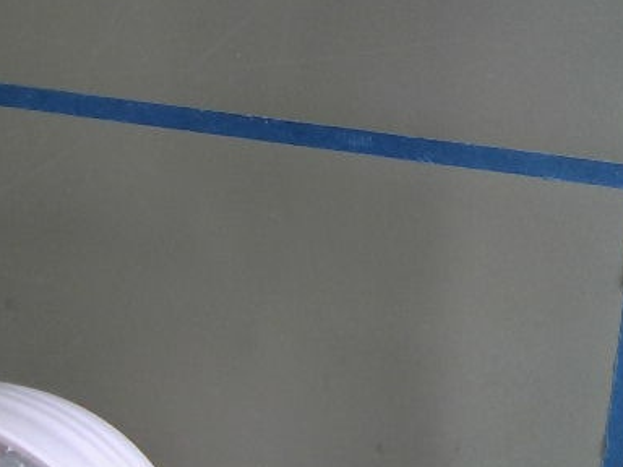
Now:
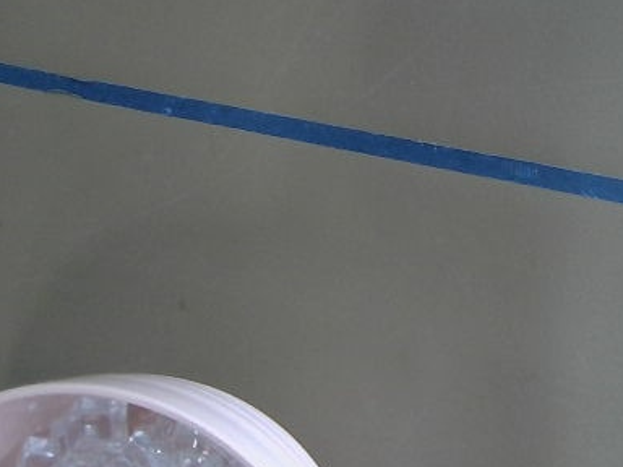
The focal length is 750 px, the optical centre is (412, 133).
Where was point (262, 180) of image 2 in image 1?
[85, 166]
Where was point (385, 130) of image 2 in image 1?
[213, 106]
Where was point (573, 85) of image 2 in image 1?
[402, 48]
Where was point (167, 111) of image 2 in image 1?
out of view
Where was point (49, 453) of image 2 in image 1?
out of view
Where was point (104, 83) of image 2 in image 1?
out of view
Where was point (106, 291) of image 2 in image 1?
out of view
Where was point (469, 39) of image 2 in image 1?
[295, 6]
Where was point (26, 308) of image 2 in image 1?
out of view
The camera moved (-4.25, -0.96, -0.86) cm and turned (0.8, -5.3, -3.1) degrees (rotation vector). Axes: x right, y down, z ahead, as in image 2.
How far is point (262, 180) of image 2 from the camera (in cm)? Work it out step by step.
Match in image 1: (85, 166)
Lens distortion: small
Without the rotation = (85, 166) rotated by (-0.8, 5.3, 3.1) degrees = (163, 160)
Shift in x = 163 - 262 = -99 px
Pixels from centre = 163 - 412 = -249 px
Depth = (focal length * move right - pixels from centre * move ahead) / shift = (750 * (-4.25) - (-249) * (-0.86)) / (-99) = (-3187.5 - 214.14) / (-99) = -3401.64 / (-99) = 34.4 cm
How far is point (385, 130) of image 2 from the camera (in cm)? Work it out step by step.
Match in image 1: (213, 106)
Lens distortion: small
Without the rotation = (213, 106) rotated by (-0.8, 5.3, 3.1) degrees = (287, 108)
Shift in x = 287 - 385 = -98 px
Pixels from centre = 287 - 412 = -125 px
Depth = (focal length * move right - pixels from centre * move ahead) / shift = (750 * (-4.25) - (-125) * (-0.86)) / (-98) = (-3187.5 - 107.5) / (-98) = -3295 / (-98) = 33.6 cm
